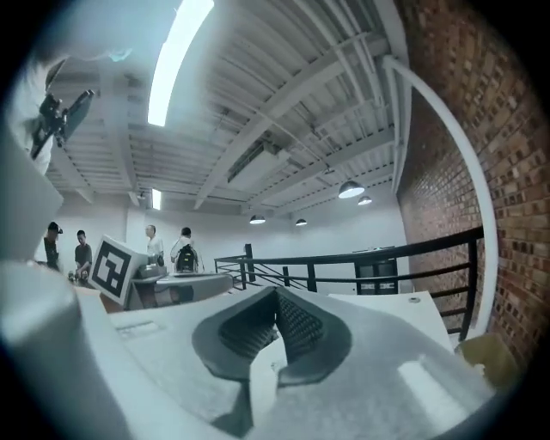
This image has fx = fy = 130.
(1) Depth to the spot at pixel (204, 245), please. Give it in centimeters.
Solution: 428.1 centimeters
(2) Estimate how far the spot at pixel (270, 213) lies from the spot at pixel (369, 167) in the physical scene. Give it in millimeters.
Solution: 4566 millimeters
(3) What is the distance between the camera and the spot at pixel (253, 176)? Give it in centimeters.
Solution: 279.4 centimeters
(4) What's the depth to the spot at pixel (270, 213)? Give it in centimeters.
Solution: 631.7 centimeters
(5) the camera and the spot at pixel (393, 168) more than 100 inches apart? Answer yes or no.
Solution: yes
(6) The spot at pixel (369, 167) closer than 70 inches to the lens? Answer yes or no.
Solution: no
